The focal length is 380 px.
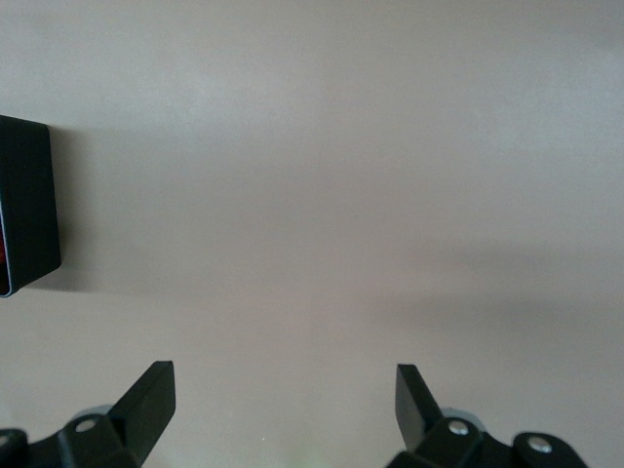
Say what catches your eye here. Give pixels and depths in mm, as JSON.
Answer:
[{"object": "box", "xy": [24, 205], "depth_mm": 517}]

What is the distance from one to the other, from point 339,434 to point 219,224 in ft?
1.293

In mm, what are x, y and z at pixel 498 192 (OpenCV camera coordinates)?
(255, -59, 520)

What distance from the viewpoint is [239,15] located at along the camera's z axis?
502 mm

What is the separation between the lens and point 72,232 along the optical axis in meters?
0.588

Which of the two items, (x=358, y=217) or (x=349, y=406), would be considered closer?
(x=358, y=217)

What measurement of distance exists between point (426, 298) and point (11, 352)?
701mm

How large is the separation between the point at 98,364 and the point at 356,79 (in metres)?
0.613

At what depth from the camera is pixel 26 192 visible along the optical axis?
0.521 meters

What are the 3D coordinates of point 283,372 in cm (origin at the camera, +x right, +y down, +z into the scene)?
(-5.0, 22.1, 60.5)

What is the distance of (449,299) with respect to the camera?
0.556 meters

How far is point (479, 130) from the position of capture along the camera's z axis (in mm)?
505

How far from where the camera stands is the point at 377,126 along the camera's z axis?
1.693ft

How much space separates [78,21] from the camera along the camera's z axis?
52.2 cm

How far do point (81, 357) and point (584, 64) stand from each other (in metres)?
0.867

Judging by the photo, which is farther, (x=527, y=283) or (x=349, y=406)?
(x=349, y=406)

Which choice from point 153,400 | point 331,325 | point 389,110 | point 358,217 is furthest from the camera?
point 331,325

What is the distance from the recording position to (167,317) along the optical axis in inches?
23.76
